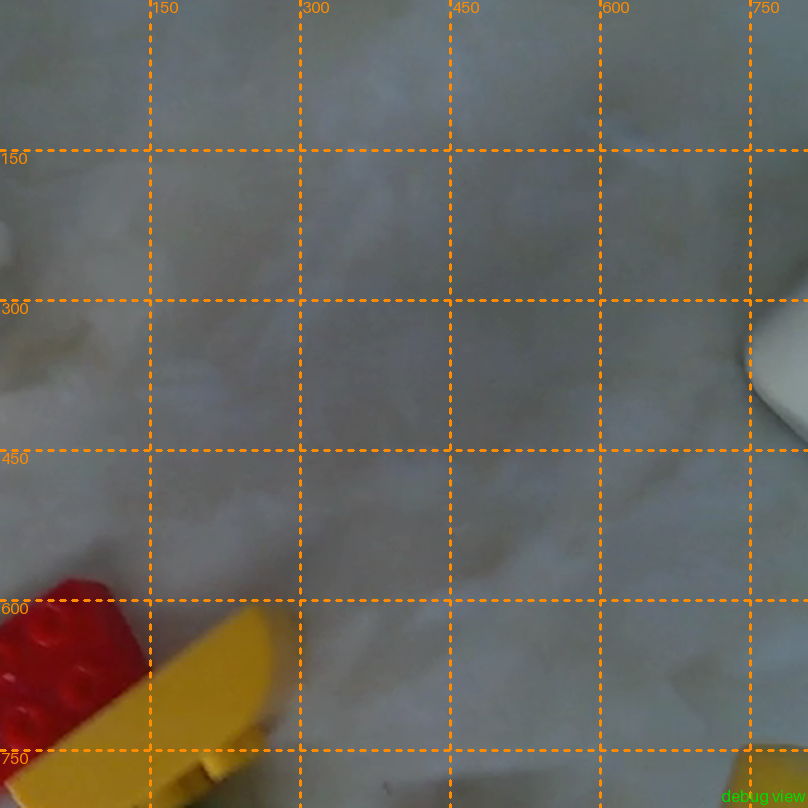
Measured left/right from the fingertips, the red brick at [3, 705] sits 6 cm to the left.
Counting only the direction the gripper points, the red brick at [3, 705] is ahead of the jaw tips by 9 cm.
